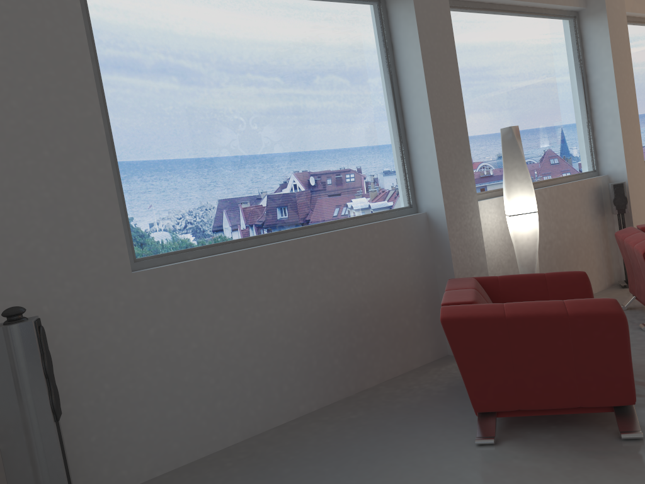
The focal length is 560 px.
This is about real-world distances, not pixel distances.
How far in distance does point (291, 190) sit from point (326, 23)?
1324 mm

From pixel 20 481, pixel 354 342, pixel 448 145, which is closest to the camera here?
pixel 20 481

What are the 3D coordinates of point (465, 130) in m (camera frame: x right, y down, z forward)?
(1.16, -0.91, 4.56)

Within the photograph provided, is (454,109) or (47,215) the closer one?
(47,215)

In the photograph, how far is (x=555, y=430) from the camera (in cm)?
302

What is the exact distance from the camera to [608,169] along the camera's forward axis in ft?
20.0

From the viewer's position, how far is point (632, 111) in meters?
6.05

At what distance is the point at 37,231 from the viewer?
296 centimetres

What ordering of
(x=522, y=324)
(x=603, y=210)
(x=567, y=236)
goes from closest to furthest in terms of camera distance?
1. (x=522, y=324)
2. (x=567, y=236)
3. (x=603, y=210)

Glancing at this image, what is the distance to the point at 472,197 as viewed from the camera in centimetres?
458

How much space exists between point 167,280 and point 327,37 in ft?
7.22

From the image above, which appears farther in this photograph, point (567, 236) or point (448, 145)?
point (567, 236)

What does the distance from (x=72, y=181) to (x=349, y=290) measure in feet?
6.58

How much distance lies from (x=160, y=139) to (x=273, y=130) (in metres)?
0.82

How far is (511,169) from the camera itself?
4.60 meters

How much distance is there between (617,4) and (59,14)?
18.3 ft

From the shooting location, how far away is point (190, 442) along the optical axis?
3391 mm

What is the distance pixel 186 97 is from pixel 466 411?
2.65 metres

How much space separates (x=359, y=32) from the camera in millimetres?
4399

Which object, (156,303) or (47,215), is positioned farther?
(156,303)

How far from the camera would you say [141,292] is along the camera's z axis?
3257mm

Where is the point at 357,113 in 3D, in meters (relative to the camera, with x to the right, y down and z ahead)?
(0.27, -1.00, 4.36)

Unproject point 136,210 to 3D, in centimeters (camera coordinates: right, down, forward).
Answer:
(-112, -19, 339)
